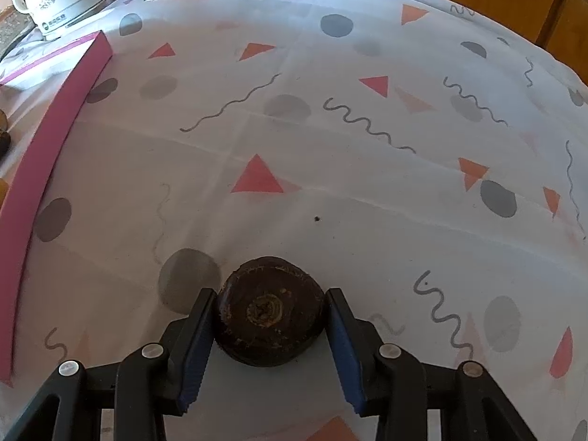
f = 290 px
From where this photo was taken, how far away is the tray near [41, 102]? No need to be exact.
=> I'd estimate 210 mm.
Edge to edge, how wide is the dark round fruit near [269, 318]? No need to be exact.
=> I'd say 40 mm.
